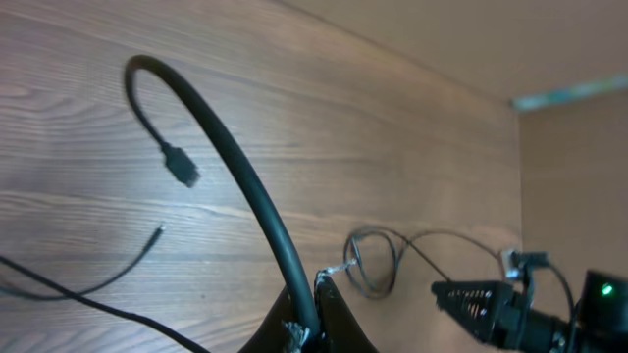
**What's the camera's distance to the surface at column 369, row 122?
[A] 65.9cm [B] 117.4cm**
A

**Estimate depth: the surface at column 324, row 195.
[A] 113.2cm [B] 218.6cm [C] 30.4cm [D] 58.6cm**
D

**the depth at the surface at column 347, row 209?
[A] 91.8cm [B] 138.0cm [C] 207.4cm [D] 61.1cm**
D

